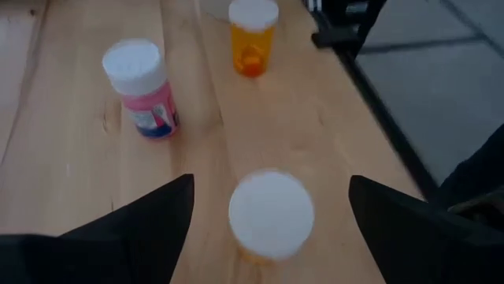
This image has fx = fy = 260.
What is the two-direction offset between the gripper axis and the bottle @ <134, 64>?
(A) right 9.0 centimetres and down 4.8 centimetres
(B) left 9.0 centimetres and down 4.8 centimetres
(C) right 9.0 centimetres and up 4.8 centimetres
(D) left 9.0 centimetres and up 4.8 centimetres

(D)

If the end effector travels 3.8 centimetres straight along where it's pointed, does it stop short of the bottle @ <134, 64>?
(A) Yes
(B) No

(A)

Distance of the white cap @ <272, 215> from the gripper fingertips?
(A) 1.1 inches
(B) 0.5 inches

(A)

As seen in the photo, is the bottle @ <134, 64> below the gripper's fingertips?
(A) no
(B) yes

(A)

